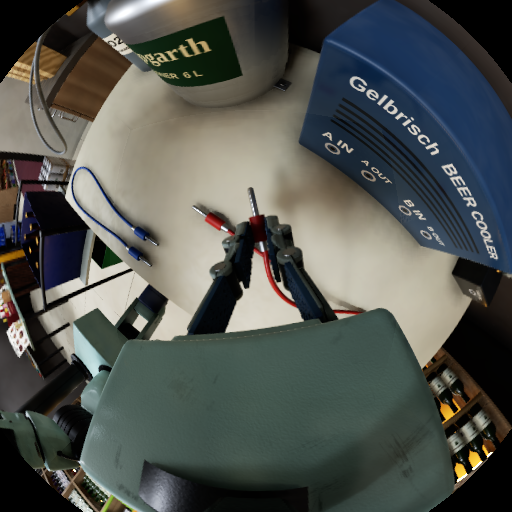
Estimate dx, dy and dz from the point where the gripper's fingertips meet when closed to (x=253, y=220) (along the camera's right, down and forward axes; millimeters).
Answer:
(-6, -18, 8)

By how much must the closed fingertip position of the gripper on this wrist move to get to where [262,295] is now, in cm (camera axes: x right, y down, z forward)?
(0.7, 7.7, 11.2)

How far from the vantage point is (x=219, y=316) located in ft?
0.319

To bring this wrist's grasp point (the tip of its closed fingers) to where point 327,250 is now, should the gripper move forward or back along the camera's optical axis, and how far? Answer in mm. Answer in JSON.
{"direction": "forward", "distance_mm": 88}

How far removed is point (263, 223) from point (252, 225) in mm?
11

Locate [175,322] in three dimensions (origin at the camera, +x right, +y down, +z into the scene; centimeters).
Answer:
(-59.1, 48.9, 121.9)

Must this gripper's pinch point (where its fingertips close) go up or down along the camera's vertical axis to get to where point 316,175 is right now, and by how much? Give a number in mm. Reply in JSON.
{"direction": "up", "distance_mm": 98}

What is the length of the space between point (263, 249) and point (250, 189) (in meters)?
0.061

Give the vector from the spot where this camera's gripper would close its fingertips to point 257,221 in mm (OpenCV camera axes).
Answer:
(-2, -17, 7)

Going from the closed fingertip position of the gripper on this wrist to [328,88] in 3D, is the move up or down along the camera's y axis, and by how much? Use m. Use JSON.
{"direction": "up", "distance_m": 0.110}

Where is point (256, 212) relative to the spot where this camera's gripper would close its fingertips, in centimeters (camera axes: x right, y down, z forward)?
(-0.3, -2.7, 1.1)

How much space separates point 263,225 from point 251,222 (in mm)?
12

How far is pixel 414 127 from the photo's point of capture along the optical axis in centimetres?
7.0

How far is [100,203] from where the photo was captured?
28.7 centimetres

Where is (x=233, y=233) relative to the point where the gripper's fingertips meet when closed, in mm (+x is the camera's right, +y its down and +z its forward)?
(-35, -15, 88)

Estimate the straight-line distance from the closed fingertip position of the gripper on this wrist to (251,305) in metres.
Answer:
0.152

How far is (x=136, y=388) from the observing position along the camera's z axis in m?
0.036

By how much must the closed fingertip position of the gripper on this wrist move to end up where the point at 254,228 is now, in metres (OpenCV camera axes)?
(-0.005, -0.011, 0.010)

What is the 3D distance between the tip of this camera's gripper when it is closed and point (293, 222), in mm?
104

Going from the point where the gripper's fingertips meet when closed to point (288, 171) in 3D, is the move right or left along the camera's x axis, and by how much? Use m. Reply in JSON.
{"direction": "right", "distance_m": 0.043}
